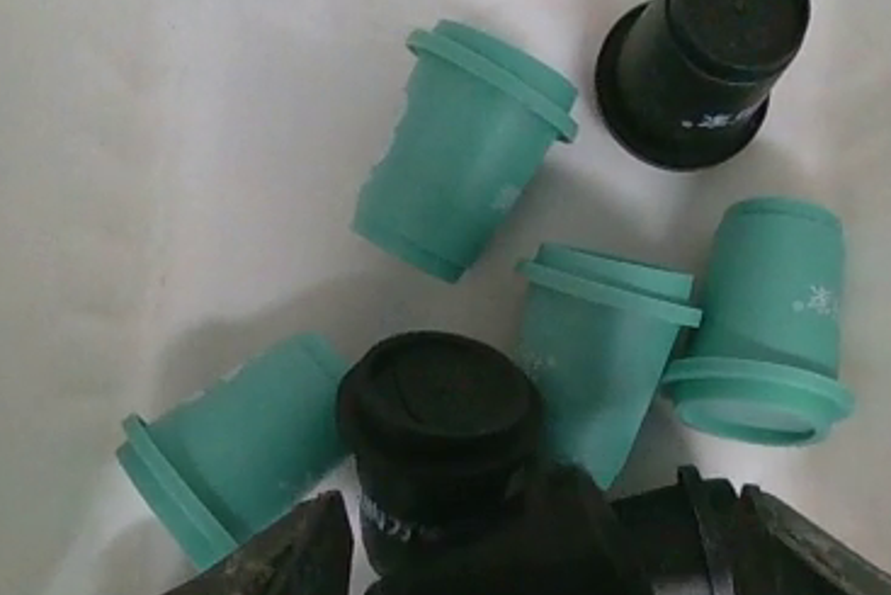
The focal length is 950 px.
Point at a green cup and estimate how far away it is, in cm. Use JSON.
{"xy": [239, 450], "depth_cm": 16.9}
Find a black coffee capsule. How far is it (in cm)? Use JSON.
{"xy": [693, 61], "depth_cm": 16.5}
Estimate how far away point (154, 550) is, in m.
0.19
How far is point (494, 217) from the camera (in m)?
0.18
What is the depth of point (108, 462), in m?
0.18
